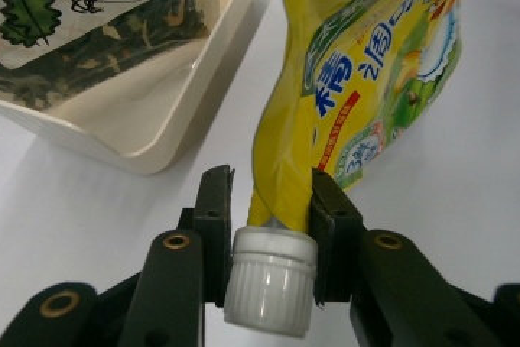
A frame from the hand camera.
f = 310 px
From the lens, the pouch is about 0.125 metres away.
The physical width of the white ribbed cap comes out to 0.021 metres.
